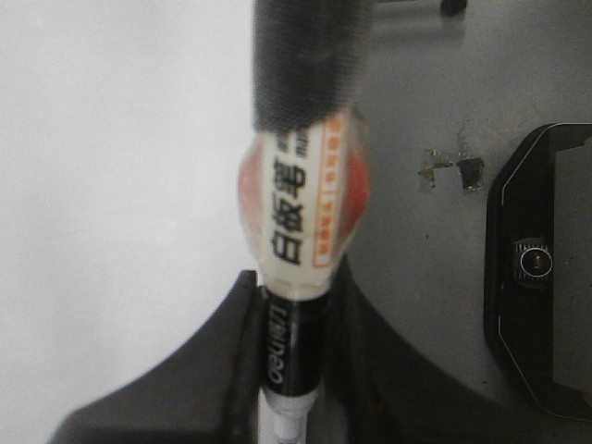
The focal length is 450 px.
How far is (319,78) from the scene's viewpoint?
68 mm

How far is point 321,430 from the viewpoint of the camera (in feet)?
0.291

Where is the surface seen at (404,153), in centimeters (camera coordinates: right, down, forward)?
(25.0, -11.2, 105.2)

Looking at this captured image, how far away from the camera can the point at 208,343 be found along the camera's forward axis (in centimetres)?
8.1

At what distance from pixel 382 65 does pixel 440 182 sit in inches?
12.59

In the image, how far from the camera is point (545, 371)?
0.786m

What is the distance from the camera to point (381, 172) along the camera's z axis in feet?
3.479

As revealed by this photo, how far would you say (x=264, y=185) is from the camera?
0.082 metres

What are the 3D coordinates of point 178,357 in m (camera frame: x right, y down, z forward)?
(-0.020, 0.026, 0.076)

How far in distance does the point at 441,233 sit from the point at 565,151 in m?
0.309

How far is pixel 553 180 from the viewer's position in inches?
31.80

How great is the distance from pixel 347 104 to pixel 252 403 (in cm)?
5.0

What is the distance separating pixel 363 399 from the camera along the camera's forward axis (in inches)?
2.73

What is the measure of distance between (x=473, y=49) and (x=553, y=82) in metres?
0.185

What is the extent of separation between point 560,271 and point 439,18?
2.095 ft

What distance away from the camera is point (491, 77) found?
3.347 feet

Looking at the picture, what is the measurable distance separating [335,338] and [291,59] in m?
0.057

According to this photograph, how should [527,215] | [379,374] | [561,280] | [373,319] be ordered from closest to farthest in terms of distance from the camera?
[379,374], [373,319], [561,280], [527,215]

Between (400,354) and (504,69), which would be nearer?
(400,354)

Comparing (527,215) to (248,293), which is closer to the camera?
(248,293)

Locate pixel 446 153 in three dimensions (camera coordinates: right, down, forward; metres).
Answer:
(0.336, -0.109, 1.024)

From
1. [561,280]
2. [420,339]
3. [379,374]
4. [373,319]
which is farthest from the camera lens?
[420,339]

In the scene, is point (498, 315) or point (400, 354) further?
point (498, 315)
